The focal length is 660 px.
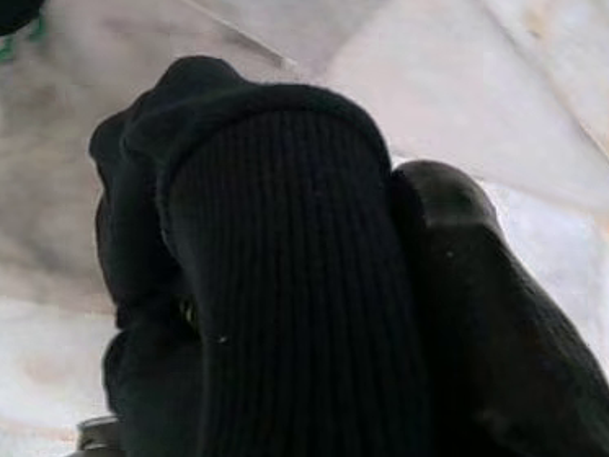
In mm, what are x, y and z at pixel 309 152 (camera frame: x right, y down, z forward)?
(0, -8, 69)

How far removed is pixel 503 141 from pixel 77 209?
42.9 centimetres

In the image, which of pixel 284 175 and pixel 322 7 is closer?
pixel 284 175

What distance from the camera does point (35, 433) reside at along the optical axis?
621mm

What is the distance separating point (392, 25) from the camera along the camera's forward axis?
67.1 cm

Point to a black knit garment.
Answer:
[276, 364]

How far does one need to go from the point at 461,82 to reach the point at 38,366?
0.501 m

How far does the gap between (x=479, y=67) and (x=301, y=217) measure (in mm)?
658

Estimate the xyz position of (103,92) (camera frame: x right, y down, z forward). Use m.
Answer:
(-0.199, -0.135, 0.642)

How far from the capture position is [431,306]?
6.4 centimetres

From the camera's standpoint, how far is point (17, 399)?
0.621m

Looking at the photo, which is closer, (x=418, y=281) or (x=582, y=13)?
(x=418, y=281)

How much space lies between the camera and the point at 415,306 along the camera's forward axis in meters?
0.064

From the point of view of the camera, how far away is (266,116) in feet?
0.233

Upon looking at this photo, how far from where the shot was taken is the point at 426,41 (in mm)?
673

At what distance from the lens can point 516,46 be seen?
68.0cm

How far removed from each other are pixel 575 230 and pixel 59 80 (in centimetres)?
53.7
